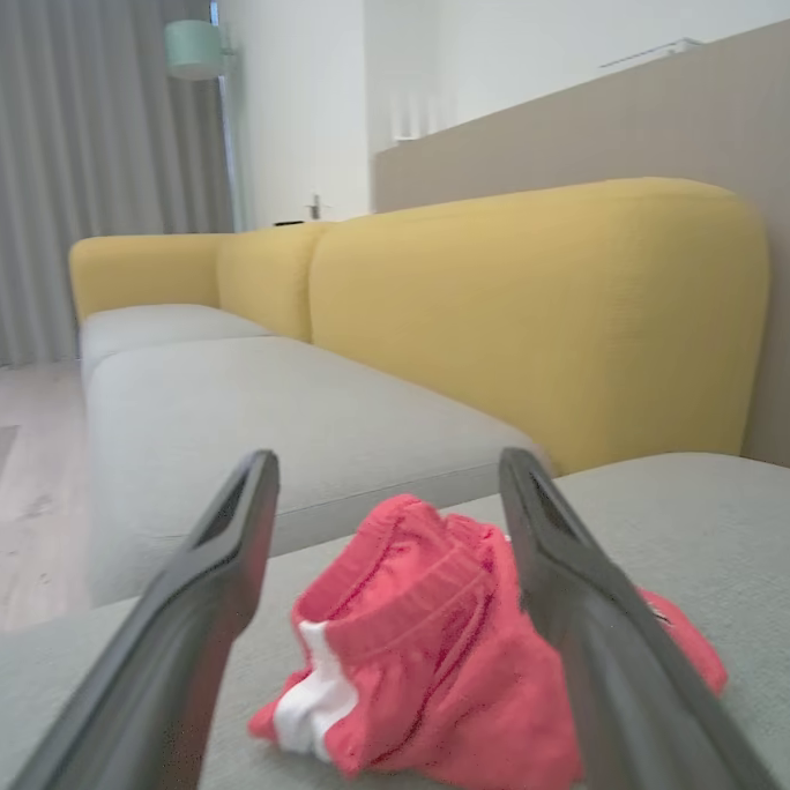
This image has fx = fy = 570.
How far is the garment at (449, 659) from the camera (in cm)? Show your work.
Real size ≈ 10.3 cm
Endpoints: (408, 768), (498, 530)
Size in pixels = √((498 − 408)² + (768 − 530)²) = 254 px
Distance = focal length × real size ÷ size in pixels = 570 × 10.3 ÷ 254 = 23.1 cm
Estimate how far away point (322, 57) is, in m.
1.991
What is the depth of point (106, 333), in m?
1.824
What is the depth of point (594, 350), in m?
0.736
